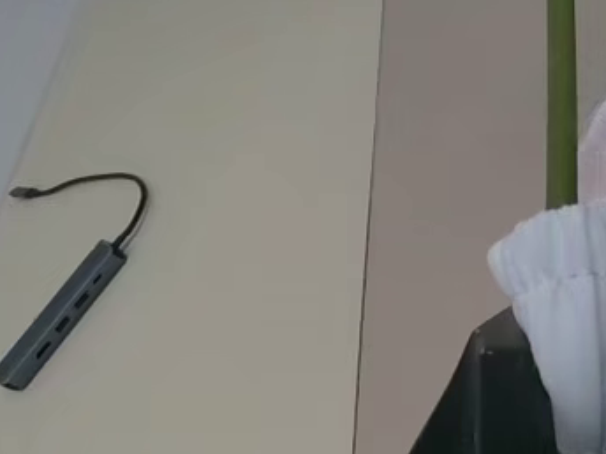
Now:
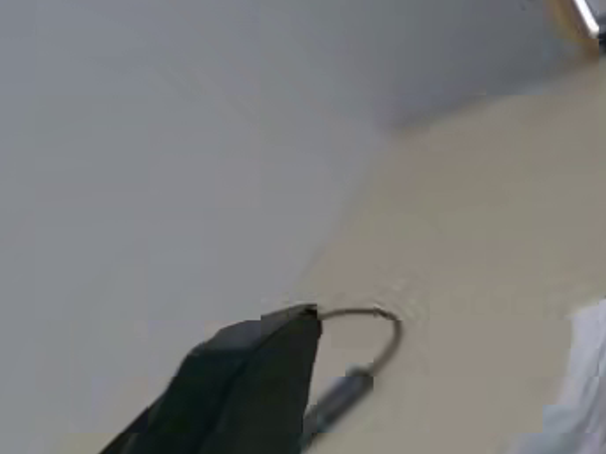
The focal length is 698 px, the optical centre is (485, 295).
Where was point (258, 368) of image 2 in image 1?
on the gripper
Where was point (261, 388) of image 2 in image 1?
on the gripper
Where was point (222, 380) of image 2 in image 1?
on the gripper
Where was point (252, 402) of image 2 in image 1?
on the gripper
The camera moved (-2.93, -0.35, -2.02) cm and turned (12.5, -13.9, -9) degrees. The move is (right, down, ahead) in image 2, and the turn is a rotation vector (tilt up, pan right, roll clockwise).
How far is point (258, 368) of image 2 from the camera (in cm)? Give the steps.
Match in image 1: it moves with the camera, so can't triangulate
Estimated depth: about 7.8 cm
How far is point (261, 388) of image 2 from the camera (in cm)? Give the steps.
Match in image 1: it moves with the camera, so can't triangulate
Estimated depth: about 8.0 cm
